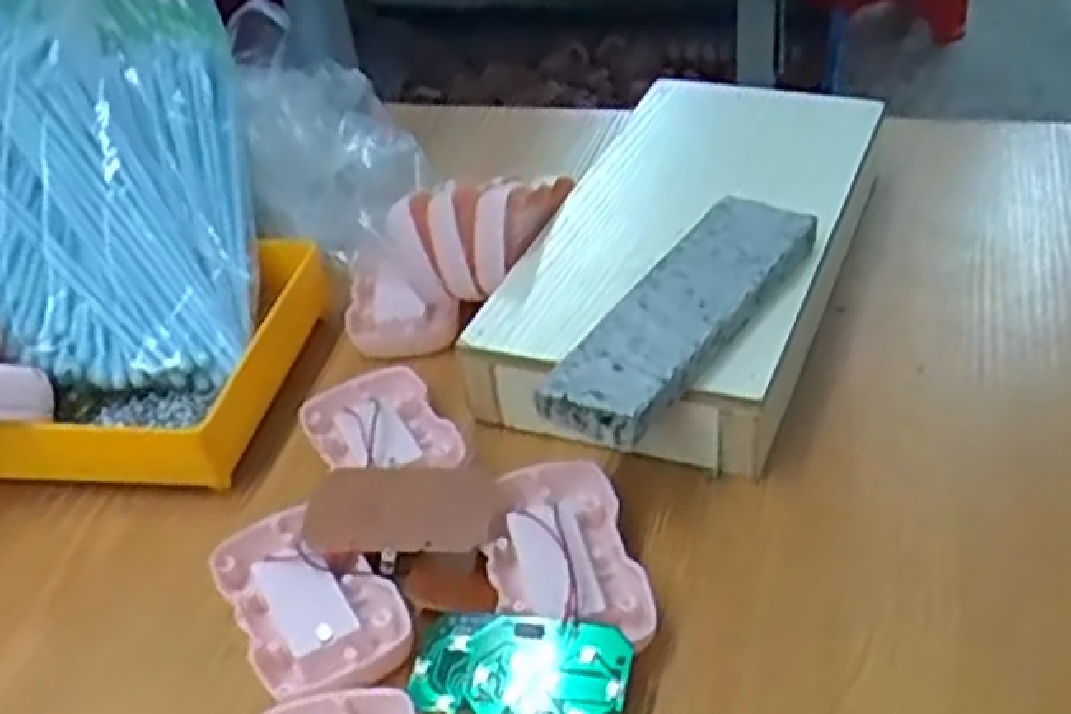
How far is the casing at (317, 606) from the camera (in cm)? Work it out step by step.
Opposite edges: (287, 508), (368, 686)
True size ≈ 7.2 cm
Apparent size = √((368 − 287)² + (686 − 508)²) = 196 px
Focal length ≈ 1070 px
Distance = focal length × true size / apparent size = 1070 × 7.2 / 196 = 39.3 cm
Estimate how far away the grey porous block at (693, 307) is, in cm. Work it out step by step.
Opposite edges: (776, 206), (574, 433)
True size ≈ 12.5 cm
Apparent size = √((776 − 574)² + (433 − 206)²) = 304 px
Distance = focal length × true size / apparent size = 1070 × 12.5 / 304 = 44.0 cm
